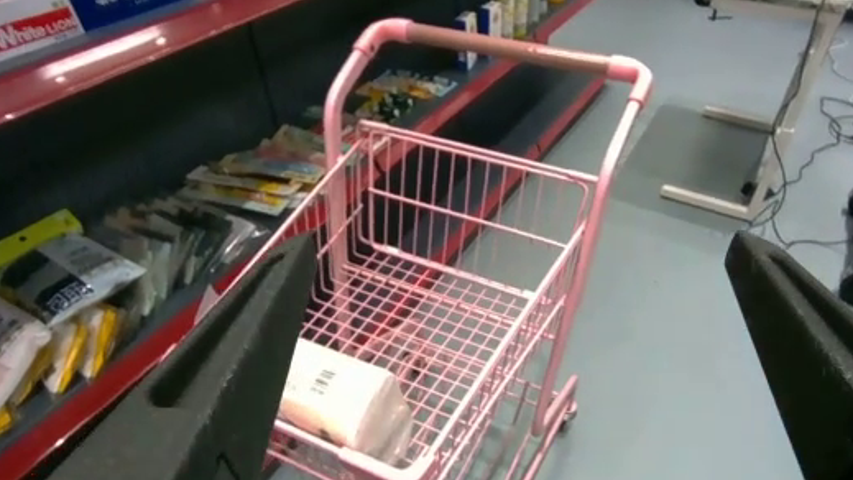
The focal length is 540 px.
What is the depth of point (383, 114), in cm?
133.1
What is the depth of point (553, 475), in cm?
116.9
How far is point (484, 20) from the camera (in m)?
1.48
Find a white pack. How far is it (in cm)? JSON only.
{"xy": [344, 405], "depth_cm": 48.3}
